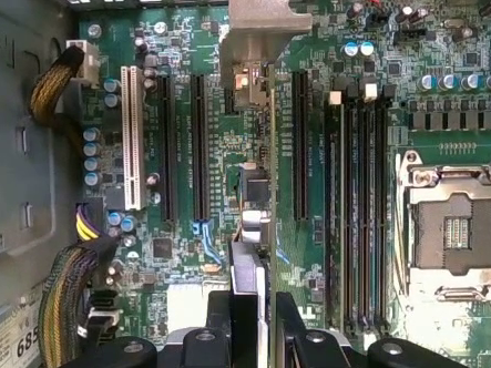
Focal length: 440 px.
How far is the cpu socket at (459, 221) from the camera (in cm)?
26.9
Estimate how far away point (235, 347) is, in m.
0.154
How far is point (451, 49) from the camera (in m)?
0.259
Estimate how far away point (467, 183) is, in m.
0.261
